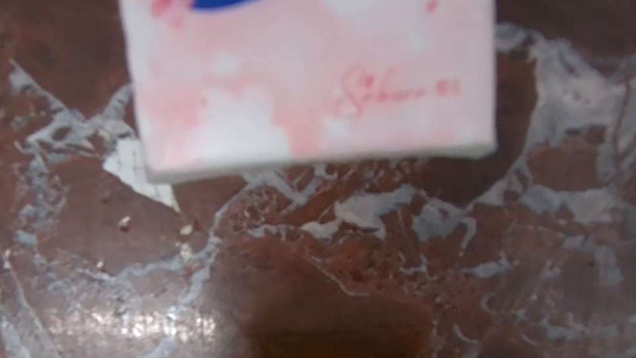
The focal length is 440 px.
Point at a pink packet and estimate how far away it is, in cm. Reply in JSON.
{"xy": [309, 21], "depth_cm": 5.8}
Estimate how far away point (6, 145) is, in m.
0.090
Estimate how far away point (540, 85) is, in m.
0.087
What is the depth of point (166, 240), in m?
0.095
